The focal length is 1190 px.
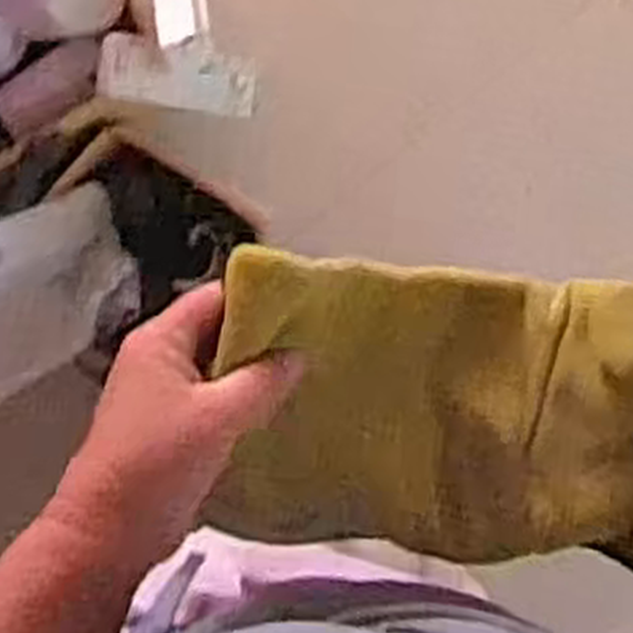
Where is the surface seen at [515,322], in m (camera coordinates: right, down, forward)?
(0.096, 0.003, 0.570)

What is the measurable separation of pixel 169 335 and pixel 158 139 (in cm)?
82.0

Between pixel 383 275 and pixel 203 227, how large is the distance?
2.708 ft

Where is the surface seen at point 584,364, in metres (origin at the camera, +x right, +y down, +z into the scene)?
(0.125, 0.022, 0.553)

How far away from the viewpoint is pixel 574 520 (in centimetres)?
55.6

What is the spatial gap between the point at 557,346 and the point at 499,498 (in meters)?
0.08

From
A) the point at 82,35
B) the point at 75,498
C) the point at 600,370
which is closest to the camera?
the point at 75,498

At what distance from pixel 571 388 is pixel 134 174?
85.9 centimetres

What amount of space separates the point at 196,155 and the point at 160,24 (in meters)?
0.17

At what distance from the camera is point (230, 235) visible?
1.34 m

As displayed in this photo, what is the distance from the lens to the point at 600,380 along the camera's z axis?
1.794 feet

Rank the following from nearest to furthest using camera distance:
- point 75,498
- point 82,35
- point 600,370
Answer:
point 75,498, point 600,370, point 82,35

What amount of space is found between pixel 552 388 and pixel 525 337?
0.03 metres

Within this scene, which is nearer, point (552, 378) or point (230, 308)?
point (230, 308)

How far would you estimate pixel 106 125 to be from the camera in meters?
1.31

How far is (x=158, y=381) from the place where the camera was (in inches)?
19.36

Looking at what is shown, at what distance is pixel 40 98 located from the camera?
51.24 inches

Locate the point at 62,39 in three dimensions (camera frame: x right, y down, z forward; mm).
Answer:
(-276, -303, 1307)

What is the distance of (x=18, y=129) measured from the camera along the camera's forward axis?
130.2 cm

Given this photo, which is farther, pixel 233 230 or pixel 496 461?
pixel 233 230

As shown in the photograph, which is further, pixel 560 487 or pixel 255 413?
pixel 560 487

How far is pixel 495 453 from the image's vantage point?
572 millimetres

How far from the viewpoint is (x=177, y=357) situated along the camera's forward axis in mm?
500
